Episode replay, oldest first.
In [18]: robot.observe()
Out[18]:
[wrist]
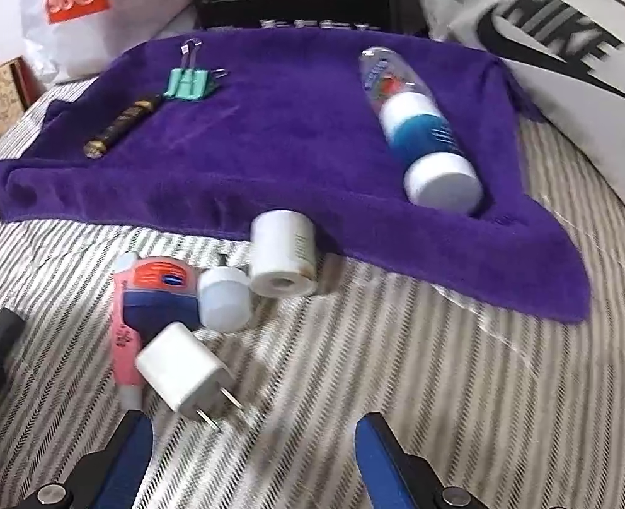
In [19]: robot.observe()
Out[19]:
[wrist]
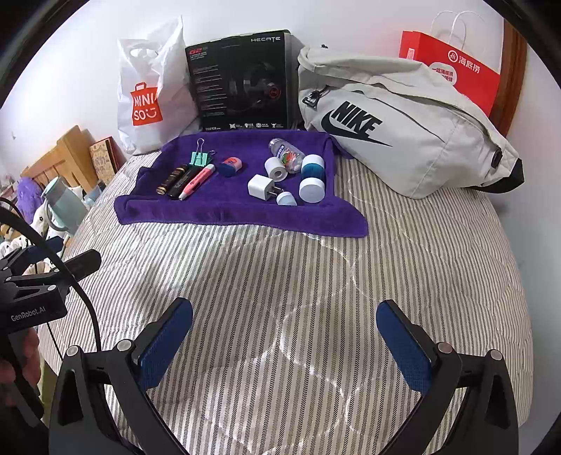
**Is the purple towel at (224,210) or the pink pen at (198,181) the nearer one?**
the purple towel

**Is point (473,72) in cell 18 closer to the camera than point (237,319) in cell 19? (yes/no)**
no

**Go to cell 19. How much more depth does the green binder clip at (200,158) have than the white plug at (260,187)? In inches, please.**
2.9 in

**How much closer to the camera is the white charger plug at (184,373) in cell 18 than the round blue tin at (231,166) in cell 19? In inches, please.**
7.9 in

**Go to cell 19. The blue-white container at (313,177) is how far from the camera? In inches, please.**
11.4 in

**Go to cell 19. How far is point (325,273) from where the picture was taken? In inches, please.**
9.6 in

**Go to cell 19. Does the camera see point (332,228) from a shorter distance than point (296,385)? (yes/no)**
no

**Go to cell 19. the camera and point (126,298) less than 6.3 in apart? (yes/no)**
no

